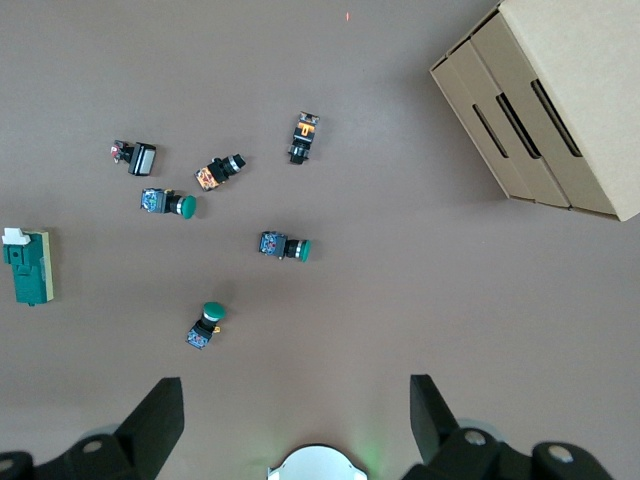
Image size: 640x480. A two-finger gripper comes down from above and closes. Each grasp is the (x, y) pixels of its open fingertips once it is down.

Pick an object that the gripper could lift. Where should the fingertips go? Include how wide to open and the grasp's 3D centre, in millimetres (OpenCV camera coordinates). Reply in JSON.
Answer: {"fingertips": [[130, 177], [138, 137]], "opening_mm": 65, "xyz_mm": [-300, -134, 615]}

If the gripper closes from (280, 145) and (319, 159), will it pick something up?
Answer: Yes

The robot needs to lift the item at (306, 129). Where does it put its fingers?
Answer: [[288, 136], [318, 144]]

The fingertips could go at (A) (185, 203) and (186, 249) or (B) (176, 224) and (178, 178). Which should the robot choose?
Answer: B

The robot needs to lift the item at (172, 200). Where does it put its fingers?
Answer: [[170, 217], [173, 184]]

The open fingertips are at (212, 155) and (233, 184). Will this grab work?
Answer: Yes

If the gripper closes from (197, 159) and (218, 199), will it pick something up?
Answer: Yes

